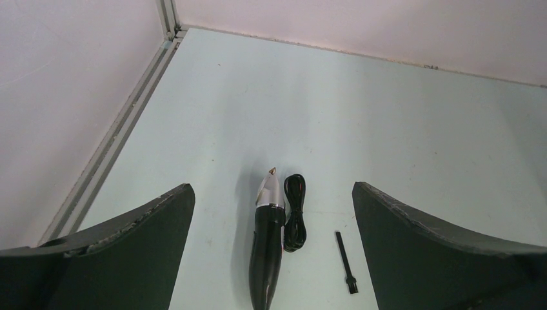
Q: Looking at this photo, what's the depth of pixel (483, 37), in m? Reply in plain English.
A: From where the picture was taken, pixel (483, 37) is about 0.582 meters away.
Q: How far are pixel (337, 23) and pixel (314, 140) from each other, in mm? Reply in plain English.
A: Going straight from pixel (337, 23) to pixel (314, 140) covers 296 millimeters.
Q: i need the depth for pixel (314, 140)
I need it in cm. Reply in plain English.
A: Along the camera's viewing axis, pixel (314, 140) is 47.8 centimeters out.
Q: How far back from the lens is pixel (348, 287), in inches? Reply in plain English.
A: The depth of pixel (348, 287) is 13.8 inches.
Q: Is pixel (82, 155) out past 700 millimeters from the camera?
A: no
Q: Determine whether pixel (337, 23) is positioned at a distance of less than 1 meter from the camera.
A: yes
